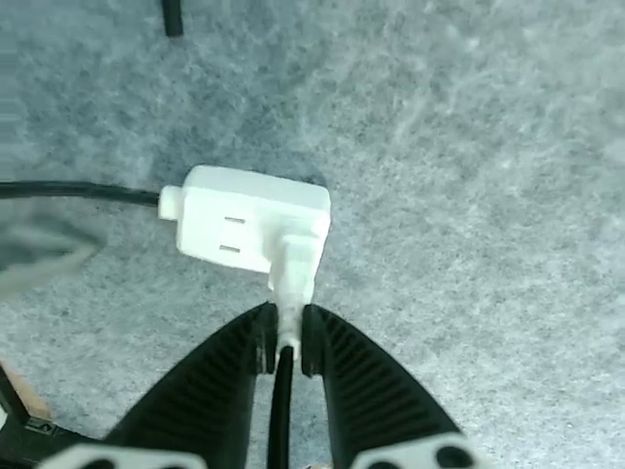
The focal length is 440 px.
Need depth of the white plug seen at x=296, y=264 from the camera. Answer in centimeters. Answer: 13.2
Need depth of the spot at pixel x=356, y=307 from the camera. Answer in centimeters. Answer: 18.7
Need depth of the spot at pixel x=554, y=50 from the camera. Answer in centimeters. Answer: 13.3
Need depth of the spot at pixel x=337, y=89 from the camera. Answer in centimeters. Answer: 13.8
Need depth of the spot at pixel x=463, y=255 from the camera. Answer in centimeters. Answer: 17.3
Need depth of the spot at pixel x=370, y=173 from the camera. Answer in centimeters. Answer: 15.4
